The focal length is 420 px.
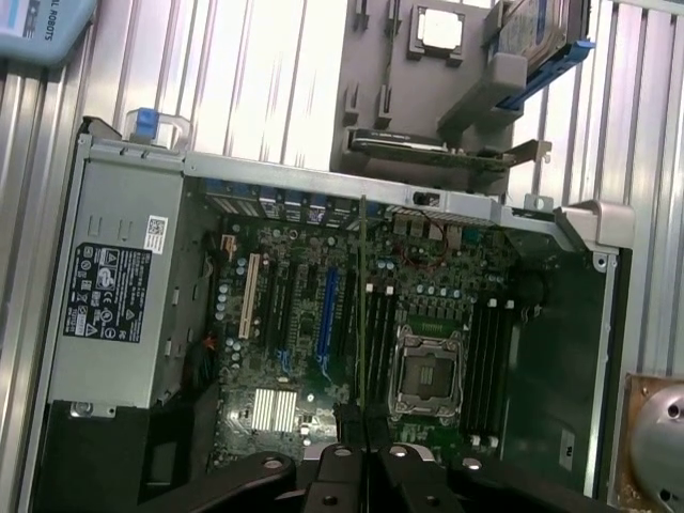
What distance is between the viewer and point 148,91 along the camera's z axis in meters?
0.45

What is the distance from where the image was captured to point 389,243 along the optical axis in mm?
447

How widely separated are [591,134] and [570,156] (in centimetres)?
4.1

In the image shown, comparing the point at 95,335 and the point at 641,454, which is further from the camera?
the point at 641,454

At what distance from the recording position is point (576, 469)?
0.33 m

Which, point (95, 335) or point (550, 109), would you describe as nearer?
point (95, 335)

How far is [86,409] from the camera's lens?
0.921ft

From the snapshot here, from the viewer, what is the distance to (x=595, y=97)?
514 millimetres

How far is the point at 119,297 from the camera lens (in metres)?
0.29

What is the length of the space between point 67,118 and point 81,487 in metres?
0.36

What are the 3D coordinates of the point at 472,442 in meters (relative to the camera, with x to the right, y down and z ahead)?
(0.139, 0.192, 0.443)

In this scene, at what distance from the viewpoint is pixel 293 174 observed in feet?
0.97

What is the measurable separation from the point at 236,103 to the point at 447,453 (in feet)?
1.47

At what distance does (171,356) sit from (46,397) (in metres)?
0.08

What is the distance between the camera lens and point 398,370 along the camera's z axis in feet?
1.48

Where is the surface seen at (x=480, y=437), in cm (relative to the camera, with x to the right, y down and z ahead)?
(15.0, 19.0, 45.1)

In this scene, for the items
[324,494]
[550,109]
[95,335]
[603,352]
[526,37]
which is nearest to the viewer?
[324,494]

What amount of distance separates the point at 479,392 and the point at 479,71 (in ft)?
1.20

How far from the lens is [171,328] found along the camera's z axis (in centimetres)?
31.6

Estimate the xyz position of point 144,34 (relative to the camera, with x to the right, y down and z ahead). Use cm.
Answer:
(-21.4, -24.8, 45.5)

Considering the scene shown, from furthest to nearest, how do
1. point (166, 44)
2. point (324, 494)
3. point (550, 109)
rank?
point (550, 109) > point (166, 44) > point (324, 494)

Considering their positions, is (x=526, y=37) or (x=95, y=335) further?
(x=526, y=37)

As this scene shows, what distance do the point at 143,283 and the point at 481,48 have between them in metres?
0.45
